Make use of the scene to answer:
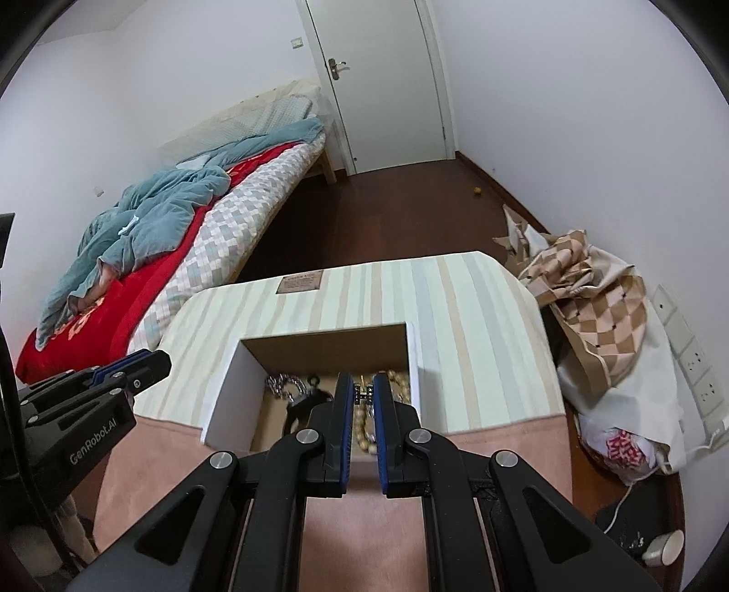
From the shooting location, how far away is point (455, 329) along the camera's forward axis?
0.315 m

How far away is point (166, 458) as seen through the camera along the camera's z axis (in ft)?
0.845

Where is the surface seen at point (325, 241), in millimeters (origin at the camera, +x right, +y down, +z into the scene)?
(-202, -367, 1472)

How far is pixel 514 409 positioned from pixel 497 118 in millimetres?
1544

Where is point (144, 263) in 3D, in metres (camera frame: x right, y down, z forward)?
(-0.625, -0.132, 0.618)

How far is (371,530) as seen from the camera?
0.600 feet

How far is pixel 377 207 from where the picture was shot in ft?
5.354

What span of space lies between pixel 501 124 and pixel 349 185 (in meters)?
1.261

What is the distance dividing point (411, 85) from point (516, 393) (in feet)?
7.585

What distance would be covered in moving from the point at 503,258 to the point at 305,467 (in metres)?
1.214

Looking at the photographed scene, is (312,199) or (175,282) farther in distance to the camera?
(312,199)

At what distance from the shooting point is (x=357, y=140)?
201.0 centimetres

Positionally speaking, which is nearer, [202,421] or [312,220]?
[202,421]

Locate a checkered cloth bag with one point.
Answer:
(597, 310)

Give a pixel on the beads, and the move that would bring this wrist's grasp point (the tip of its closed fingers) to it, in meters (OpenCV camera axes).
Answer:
(365, 433), offset (0.001, 0.082, 0.121)

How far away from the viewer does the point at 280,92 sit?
159.1 centimetres

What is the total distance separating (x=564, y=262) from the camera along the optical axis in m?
0.540

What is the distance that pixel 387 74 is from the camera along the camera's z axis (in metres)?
1.589

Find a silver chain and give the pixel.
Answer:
(283, 385)

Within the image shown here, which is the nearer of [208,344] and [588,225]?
[208,344]
